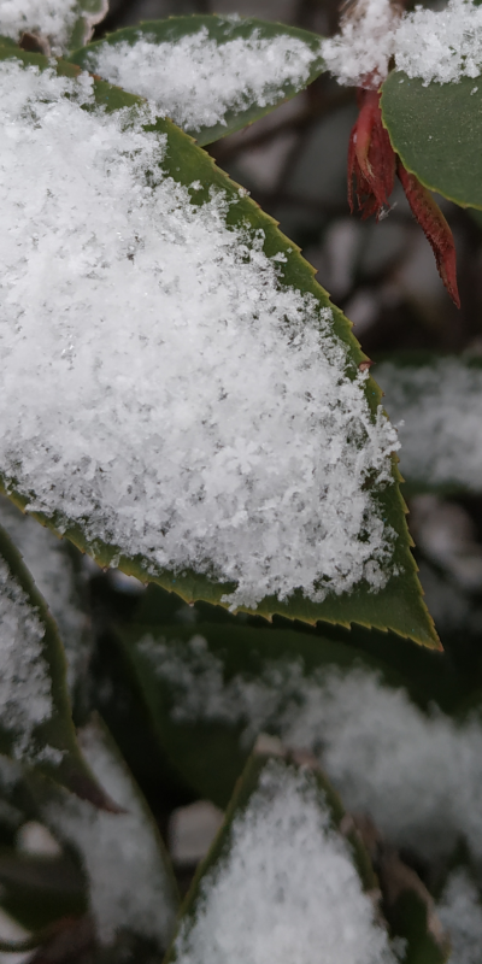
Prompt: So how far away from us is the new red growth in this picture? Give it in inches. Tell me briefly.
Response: Maybe 4.1 inches.

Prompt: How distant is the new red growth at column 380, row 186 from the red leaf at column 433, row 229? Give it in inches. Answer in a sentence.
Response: I'd say 0.3 inches.

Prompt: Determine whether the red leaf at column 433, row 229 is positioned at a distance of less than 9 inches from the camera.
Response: Yep.

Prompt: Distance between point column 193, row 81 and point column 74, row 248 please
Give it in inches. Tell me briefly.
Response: 1.1 inches

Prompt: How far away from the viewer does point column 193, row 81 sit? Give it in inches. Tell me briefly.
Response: Around 4.2 inches.

